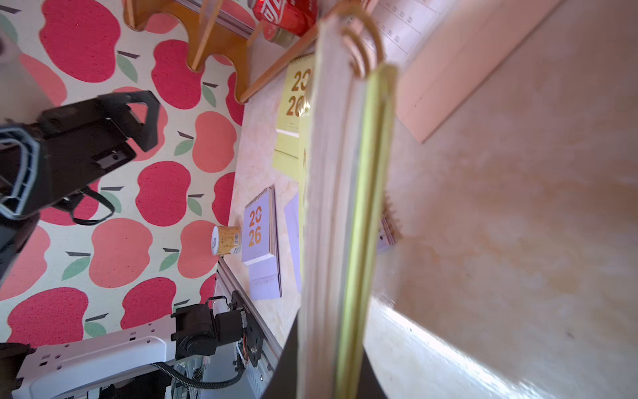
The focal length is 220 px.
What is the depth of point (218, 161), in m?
0.767
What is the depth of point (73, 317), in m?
0.608
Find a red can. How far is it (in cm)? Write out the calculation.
Position in the image: (291, 14)
Endpoints: (256, 18), (316, 18)
Span in pixels = 316 - 256 = 60 px
Actual span ≈ 10.5 cm
Depth = focal length · actual span / span in pixels = 220 · 10.5 / 60 = 38.5 cm
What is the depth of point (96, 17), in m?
0.552
